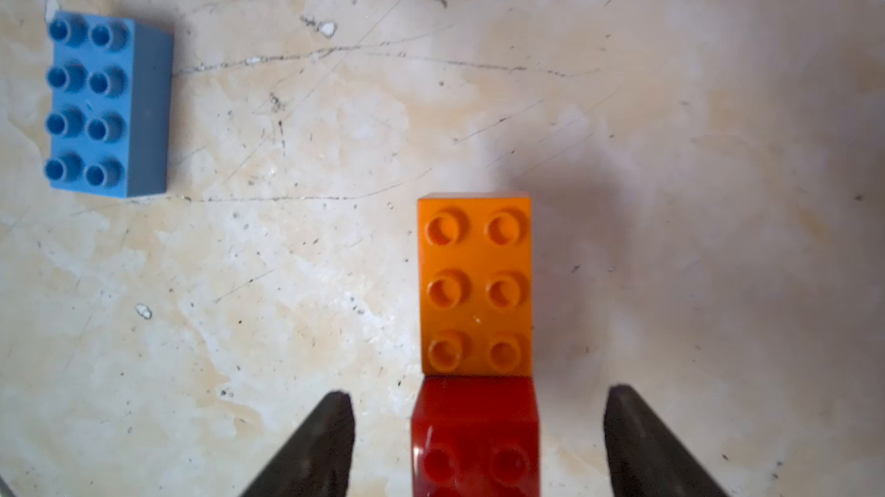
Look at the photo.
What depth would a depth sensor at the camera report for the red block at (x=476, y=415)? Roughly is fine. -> Roughly 98 mm.
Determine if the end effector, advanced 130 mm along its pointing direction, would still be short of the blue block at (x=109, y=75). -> No.
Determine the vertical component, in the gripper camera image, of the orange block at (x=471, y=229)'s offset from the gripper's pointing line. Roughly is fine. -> Up 30 mm.
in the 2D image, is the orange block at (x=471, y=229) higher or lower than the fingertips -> Higher.
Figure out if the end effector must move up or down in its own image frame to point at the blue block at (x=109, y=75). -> Up.
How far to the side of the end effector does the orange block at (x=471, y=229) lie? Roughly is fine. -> Left 1 mm.
